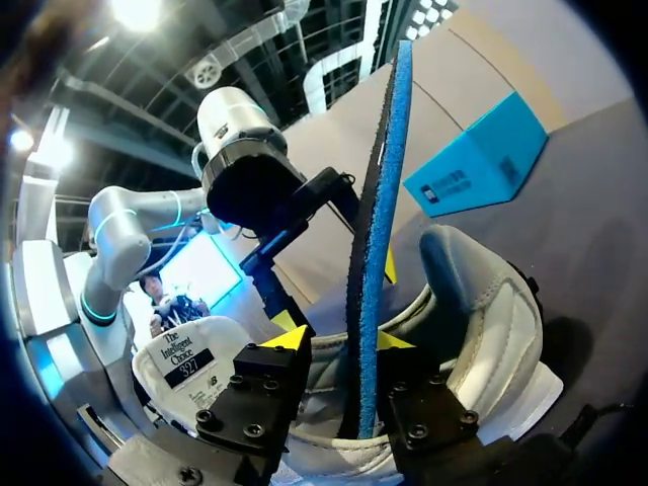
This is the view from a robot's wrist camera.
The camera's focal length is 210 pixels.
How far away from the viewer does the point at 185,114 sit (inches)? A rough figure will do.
118 in
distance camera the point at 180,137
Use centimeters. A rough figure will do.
332 cm
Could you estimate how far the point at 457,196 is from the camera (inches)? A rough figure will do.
16 in
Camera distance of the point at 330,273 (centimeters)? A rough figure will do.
172 cm
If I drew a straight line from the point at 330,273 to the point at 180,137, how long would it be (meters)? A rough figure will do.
4.70 m
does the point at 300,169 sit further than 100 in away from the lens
No
